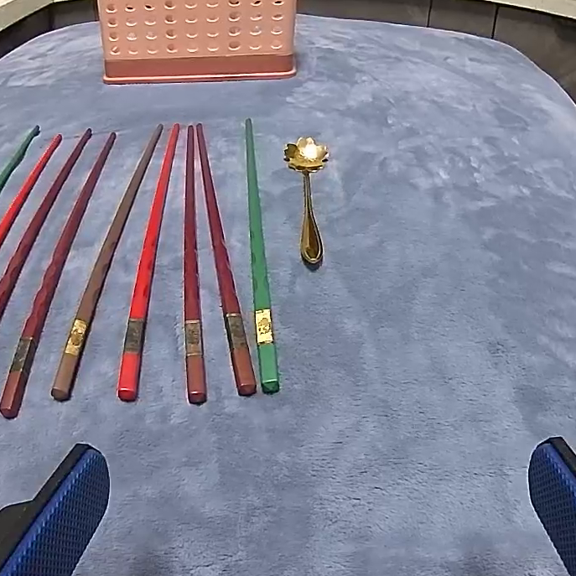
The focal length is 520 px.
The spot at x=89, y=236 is 0 cm above the table.
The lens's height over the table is 17 cm.
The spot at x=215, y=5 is 7 cm above the table.
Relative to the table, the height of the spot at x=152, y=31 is 5 cm.
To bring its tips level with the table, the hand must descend 5 cm.
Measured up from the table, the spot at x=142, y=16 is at 6 cm.
